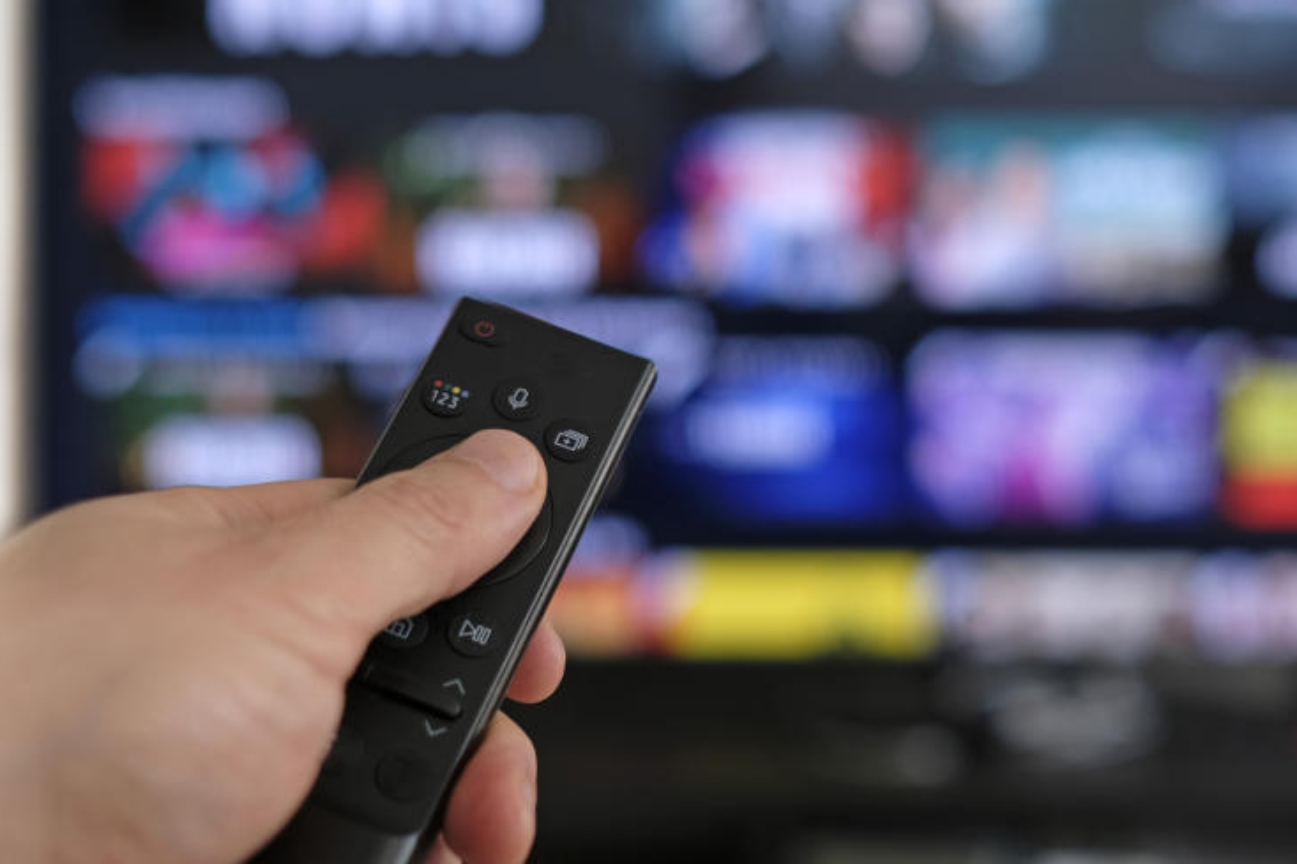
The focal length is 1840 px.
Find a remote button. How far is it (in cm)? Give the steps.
Pixel: (412, 689)
Opposite edges: (361, 670), (462, 707)
Span in the image = sqrt((462 - 361)^2 + (707 - 670)^2) = 108 px
Physical span: about 1.8 cm
Depth = focal length * physical span / span in the image = 1840 * 1.8 / 108 = 30.7 cm
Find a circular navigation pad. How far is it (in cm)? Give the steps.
Pixel: (522, 545)
Opposite edges: (409, 447), (536, 555)
Span in the image = sqrt((536 - 409)^2 + (555 - 447)^2) = 167 px
Physical span: about 2.8 cm
Depth = focal length * physical span / span in the image = 1840 * 2.8 / 167 = 30.9 cm
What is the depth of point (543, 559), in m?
0.312
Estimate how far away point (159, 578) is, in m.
0.284
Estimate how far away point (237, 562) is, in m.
0.288
